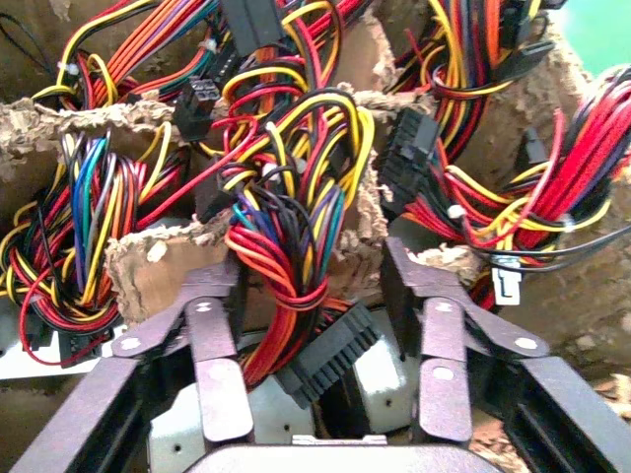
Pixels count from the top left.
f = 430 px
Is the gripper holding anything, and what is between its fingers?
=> It doesn't seem to be gripping anything yet, but a bundle of colorful wires is between its open fingers.
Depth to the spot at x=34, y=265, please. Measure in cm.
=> 18.3
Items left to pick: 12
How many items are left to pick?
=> 12 items
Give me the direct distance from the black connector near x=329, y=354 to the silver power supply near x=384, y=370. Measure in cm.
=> 6.2
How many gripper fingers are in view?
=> There are two gripper fingers in view.
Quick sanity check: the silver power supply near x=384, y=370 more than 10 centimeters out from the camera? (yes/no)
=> yes
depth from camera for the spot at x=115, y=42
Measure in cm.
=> 21.2
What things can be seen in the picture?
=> Colorful wires, black connectors, torn cardboard, metal boxes, gripper fingers
